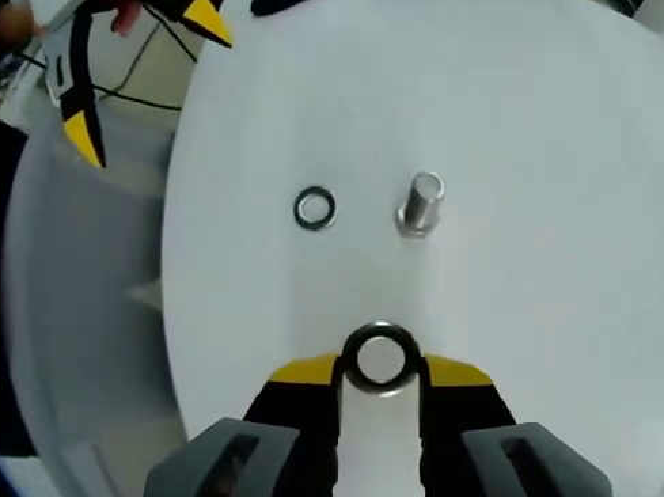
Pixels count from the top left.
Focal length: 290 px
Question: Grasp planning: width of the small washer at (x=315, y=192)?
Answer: 33 millimetres or so.

